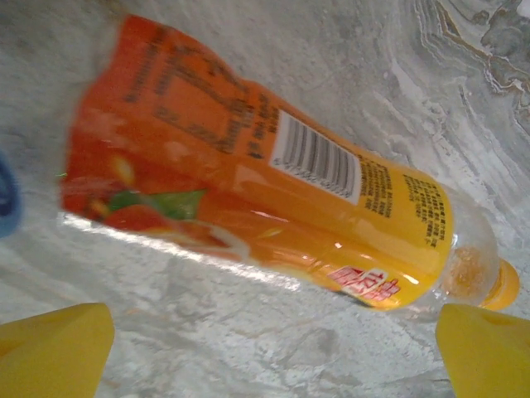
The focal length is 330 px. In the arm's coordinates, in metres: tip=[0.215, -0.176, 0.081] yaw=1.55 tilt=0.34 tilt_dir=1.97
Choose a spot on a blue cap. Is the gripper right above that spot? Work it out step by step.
Blue cap: pixel (10, 194)
Spot straight below the gripper: (228, 231)
Error right in the picture ≈ -0.073 m
Error up in the picture ≈ 0.033 m
Picture right, in the arm's axes = (cos(yaw), sin(yaw)) = (cos(1.55), sin(1.55)) = (0.021, 1.000)
Picture up, in the arm's axes = (-sin(yaw), cos(yaw)) = (-1.000, 0.021)
Move = error right × picture right + error up × picture up = -0.073 × (0.021, 1.000) + 0.033 × (-1.000, 0.021) = (-0.035, -0.072) m
Target = tip + move = (0.215, -0.176) + (-0.035, -0.072) = (0.180, -0.248) m
Length of the move = √((-0.035)² + (-0.072)²) = 0.080 m
Lined up (within 0.02 m)? 0.080 ≥ 0.02, so no
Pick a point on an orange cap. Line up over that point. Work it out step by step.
Orange cap: pixel (503, 293)
Spot straight below the gripper: (228, 231)
Error right in the picture ≈ 0.123 m
Error up in the picture ≈ -0.028 m
Picture right, in the arm's axes = (cos(yaw), sin(yaw)) = (cos(1.55), sin(1.55)) = (0.021, 1.000)
Picture up, in the arm's axes = (-sin(yaw), cos(yaw)) = (-1.000, 0.021)
Move = error right × picture right + error up × picture up = 0.123 × (0.021, 1.000) + (-0.028) × (-1.000, 0.021) = (0.031, 0.122) m
Target = tip + move = (0.215, -0.176) + (0.031, 0.122) = (0.246, -0.054) m
Length of the move = √(0.031² + 0.122²) = 0.126 m
Lined up to begin with (within 0.02 m)? 0.126 ≥ 0.02, so no
